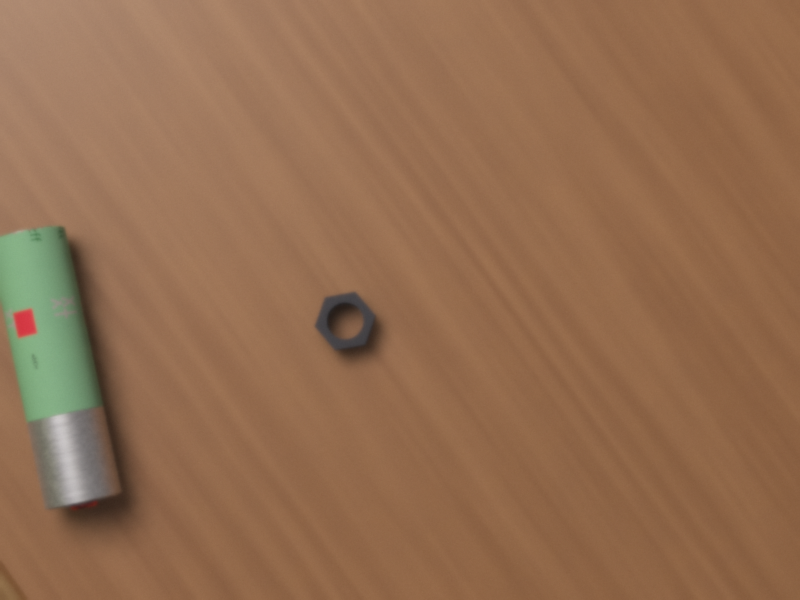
depth of the spot at pixel (x=287, y=147)
Answer:
51.9 centimetres
From the camera's point of view, is the battery seen at (x=55, y=369) more than 40 centimetres away? (yes/no)
Answer:
yes
Compute the depth of the nut seen at (x=336, y=302) in camera coordinates.
Answer:
51.0 centimetres
Please give distance of the spot at pixel (x=287, y=147) from the battery seen at (x=55, y=369).
Answer:
7.8 centimetres
Depth to the spot at pixel (x=22, y=300), please.
Answer:
50.0 centimetres
Let me know the depth of the spot at pixel (x=651, y=565).
Answer:
51.4 centimetres
